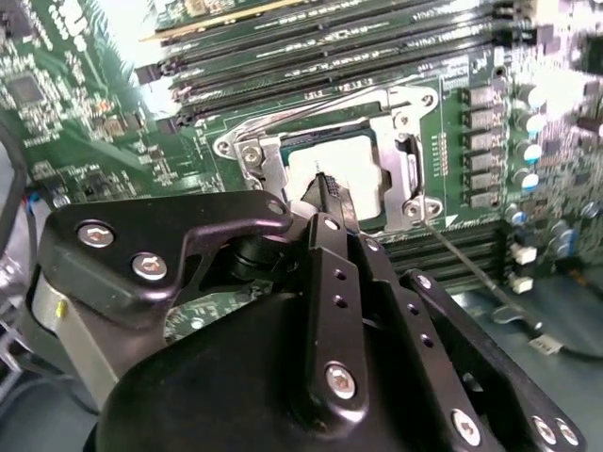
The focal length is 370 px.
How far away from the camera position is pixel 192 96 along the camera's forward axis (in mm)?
157

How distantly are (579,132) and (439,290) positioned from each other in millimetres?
120

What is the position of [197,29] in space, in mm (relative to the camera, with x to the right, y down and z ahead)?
(-41, -77, 147)

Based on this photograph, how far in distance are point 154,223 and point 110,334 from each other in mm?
26

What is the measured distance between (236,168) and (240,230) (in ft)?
0.27

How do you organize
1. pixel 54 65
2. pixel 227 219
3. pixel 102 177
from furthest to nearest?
pixel 102 177, pixel 54 65, pixel 227 219

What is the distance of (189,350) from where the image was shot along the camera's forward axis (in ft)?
0.21

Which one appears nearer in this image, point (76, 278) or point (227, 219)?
point (76, 278)

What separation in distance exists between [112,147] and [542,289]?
0.24 m

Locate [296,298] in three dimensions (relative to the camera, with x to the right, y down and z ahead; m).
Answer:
(-0.001, 0.018, 0.090)

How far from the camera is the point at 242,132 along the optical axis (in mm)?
169

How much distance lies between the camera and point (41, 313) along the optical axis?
0.252 ft

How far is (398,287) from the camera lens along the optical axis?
0.339ft

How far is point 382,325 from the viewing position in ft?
0.32

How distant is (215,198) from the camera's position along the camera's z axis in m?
0.10

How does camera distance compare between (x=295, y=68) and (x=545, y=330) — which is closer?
(x=295, y=68)

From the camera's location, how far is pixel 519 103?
0.17m

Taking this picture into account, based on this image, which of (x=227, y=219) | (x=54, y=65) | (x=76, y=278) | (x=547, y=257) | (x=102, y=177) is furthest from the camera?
(x=547, y=257)

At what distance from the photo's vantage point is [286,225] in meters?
0.12

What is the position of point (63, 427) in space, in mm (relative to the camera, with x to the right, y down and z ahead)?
(-134, 116, 209)

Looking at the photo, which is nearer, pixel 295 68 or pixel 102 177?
pixel 295 68

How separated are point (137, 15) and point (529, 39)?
5.97 inches

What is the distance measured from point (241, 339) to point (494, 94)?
0.511 ft
